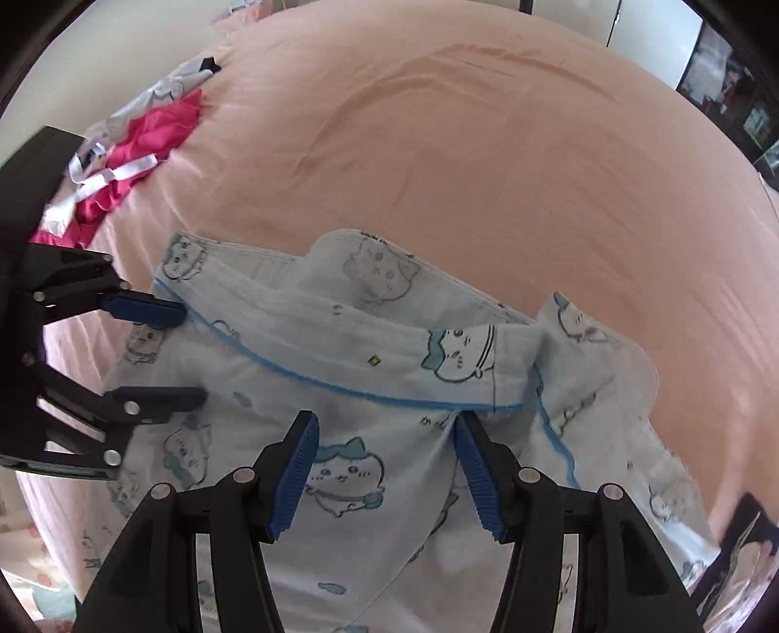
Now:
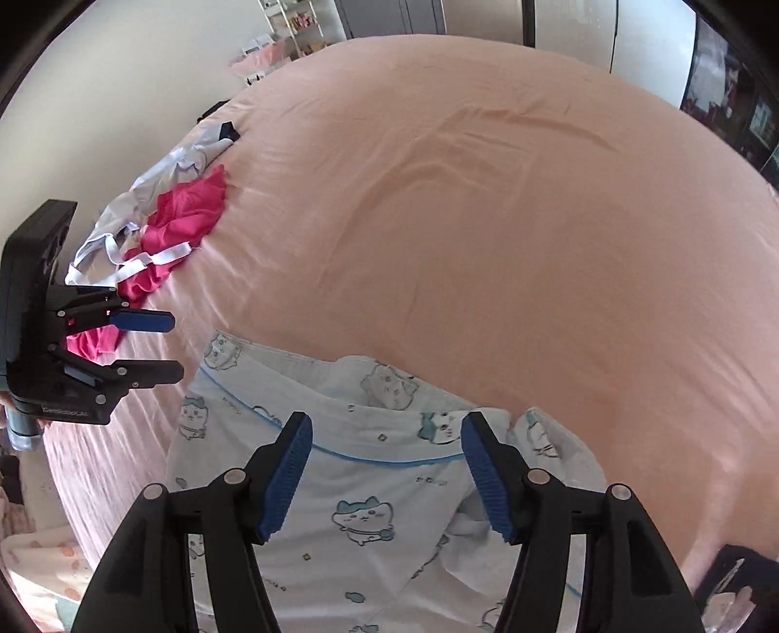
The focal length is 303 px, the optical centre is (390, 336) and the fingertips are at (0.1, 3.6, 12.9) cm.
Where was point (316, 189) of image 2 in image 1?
[295, 96]
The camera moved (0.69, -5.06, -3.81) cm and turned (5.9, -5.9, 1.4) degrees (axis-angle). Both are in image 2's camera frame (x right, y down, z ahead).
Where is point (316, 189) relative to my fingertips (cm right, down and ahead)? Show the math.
In image 1: (295, 96)
Lens distortion: too large to triangulate
Depth ≈ 27.6 cm
Right of the camera ≈ -7.5 cm
Down from the camera ≈ -14.9 cm
From the fingertips = (right, down, depth) − fingertips = (-7.5, -14.9, 27.6) − (0.1, 3.6, 12.9) = (-7.6, -18.5, 14.7) cm
Would closing now pinch that exact spot? no
